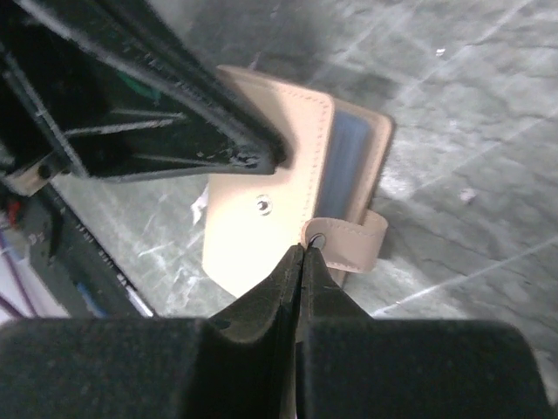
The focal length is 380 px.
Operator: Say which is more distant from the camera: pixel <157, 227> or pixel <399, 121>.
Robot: I think pixel <157, 227>.
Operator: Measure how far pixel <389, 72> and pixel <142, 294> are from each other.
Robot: Looks like 25.9 centimeters.
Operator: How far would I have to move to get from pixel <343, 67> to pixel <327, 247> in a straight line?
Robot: 7.5 centimeters or so.
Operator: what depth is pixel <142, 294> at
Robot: 31.5 centimeters.
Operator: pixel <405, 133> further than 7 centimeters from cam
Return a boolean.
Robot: True
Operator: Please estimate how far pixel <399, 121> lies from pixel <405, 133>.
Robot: roughly 0.5 centimeters
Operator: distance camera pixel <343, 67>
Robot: Depth: 15.7 centimeters.
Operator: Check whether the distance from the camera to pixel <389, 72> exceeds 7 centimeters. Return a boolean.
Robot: True
